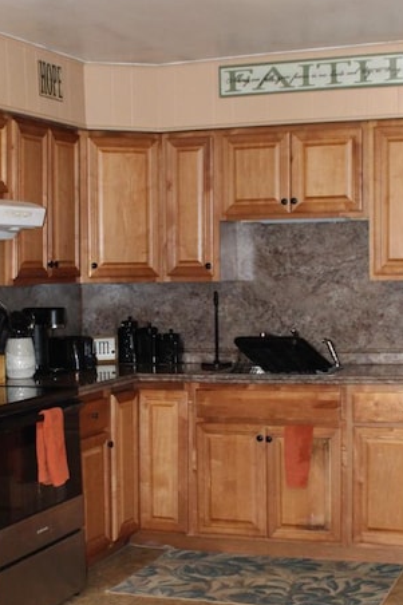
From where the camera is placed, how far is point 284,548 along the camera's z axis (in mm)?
5120

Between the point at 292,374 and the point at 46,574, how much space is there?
5.01ft

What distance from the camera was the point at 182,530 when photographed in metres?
5.27

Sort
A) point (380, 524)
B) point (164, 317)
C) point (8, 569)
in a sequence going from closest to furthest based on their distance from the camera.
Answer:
1. point (8, 569)
2. point (380, 524)
3. point (164, 317)

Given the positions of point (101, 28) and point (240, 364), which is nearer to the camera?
point (101, 28)

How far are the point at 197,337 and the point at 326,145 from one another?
4.22ft

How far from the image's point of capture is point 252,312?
5773mm

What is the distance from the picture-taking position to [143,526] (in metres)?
5.33

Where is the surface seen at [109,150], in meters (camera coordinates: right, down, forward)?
(-0.46, -0.76, 5.43)

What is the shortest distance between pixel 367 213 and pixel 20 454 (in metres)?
2.11

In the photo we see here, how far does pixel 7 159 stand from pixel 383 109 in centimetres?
177

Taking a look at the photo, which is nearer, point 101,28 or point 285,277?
point 101,28

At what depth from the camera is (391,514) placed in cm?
492

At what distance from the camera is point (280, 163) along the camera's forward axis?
5.31 meters

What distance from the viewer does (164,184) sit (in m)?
5.50

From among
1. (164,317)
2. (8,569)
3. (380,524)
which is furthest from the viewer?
(164,317)

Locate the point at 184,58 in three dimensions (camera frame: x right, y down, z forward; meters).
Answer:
(-0.09, -1.18, 5.31)

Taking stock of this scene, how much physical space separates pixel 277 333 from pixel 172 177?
996 millimetres

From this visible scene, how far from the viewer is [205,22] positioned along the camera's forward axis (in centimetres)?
456

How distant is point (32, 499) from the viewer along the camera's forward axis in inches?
165

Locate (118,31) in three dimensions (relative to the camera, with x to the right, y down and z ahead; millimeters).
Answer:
(-358, -1162, 4687)

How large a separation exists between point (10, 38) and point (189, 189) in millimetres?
1227
